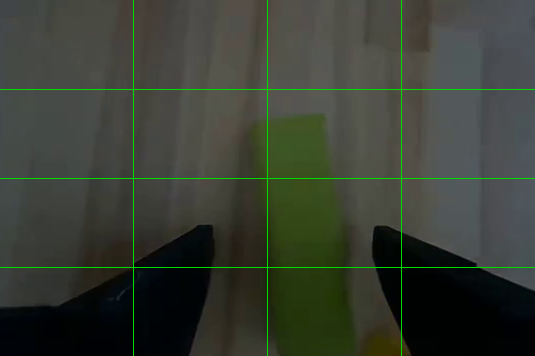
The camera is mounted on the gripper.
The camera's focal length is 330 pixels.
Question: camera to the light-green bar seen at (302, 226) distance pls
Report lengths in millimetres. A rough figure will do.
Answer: 102 mm

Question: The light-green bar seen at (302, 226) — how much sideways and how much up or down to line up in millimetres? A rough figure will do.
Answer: right: 2 mm; up: 7 mm

